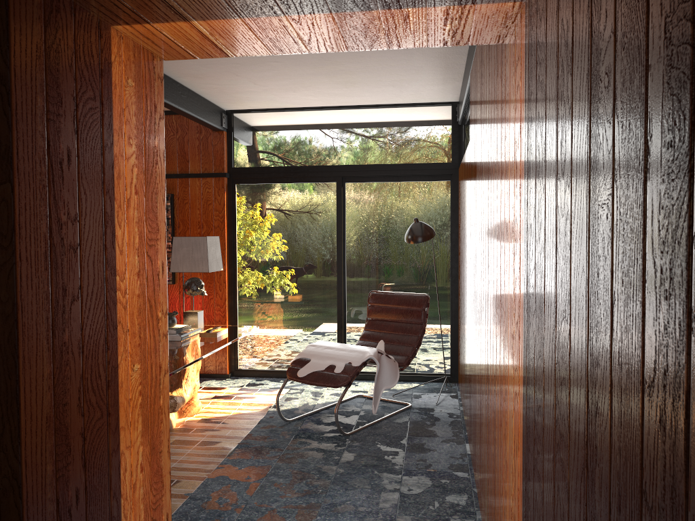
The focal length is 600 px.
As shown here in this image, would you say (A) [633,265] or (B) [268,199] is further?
(B) [268,199]

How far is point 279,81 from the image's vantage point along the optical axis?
15.4 ft

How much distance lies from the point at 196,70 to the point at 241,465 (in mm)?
2770

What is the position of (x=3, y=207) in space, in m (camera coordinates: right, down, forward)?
(-0.74, -0.11, 1.29)

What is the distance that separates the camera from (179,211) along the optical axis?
581cm

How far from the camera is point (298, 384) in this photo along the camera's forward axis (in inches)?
218

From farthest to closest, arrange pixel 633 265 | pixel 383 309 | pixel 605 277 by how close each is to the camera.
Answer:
pixel 383 309 > pixel 605 277 > pixel 633 265

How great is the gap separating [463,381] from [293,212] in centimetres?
228

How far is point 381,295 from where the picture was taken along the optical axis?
518 centimetres

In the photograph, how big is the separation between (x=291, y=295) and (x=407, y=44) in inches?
162

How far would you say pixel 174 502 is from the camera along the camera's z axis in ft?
10.1

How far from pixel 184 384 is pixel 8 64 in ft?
11.3

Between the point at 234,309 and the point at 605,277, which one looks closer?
the point at 605,277

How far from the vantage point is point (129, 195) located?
5.81 feet

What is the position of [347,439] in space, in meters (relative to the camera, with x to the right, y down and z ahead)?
(0.00, 1.20, 4.04)

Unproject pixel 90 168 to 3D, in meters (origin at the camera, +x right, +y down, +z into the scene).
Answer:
(-0.67, -0.24, 1.57)

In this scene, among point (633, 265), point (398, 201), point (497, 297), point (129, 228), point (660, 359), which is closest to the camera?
point (660, 359)

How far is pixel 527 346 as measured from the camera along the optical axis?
1.47m

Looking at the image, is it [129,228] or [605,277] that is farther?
[129,228]

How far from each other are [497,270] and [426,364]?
3.60 metres

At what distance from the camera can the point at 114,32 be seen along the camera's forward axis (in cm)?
169

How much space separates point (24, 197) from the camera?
132 centimetres

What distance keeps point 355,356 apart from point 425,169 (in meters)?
2.08
